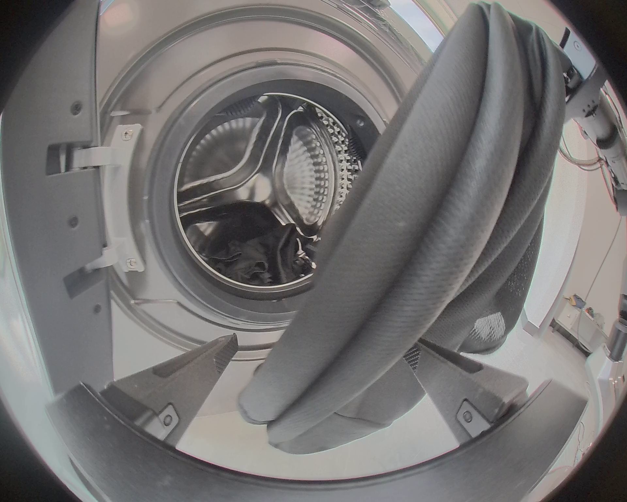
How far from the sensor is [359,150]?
0.239 meters

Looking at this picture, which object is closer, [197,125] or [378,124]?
[197,125]

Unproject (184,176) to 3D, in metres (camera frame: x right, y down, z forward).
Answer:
(-0.306, -0.175, 0.326)

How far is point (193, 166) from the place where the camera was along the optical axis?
327 millimetres

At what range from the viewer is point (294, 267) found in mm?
355

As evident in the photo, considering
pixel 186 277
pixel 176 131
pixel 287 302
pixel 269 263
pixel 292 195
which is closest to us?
pixel 176 131

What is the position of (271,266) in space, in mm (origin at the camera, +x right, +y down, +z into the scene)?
(-80, 31, 322)

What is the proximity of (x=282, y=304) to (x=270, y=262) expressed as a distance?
0.316 ft

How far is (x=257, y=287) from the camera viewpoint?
281 millimetres

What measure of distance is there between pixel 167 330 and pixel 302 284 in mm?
227

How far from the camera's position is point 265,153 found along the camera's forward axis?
1.287 feet

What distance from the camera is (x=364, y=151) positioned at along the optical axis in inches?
9.25

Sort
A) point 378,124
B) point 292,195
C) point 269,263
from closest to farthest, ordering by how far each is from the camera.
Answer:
point 378,124
point 269,263
point 292,195

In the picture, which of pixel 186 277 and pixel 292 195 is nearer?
pixel 186 277

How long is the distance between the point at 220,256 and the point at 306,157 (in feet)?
1.184

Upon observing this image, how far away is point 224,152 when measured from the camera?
352 mm

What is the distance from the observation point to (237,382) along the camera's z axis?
0.238m

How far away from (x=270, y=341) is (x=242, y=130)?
470 millimetres

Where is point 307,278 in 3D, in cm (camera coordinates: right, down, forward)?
(-1.2, 5.6, 32.7)

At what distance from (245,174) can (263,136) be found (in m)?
0.115

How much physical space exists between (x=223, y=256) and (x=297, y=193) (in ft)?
0.902

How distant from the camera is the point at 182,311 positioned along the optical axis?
158mm
